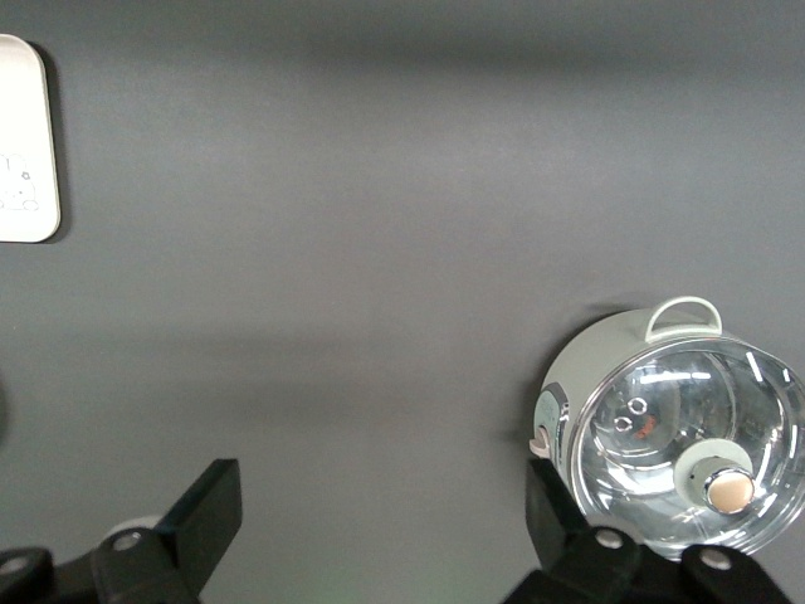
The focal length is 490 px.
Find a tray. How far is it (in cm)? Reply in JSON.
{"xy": [27, 139], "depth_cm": 54.1}
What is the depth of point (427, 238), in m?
0.554
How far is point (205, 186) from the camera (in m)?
0.548
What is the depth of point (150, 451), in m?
0.613
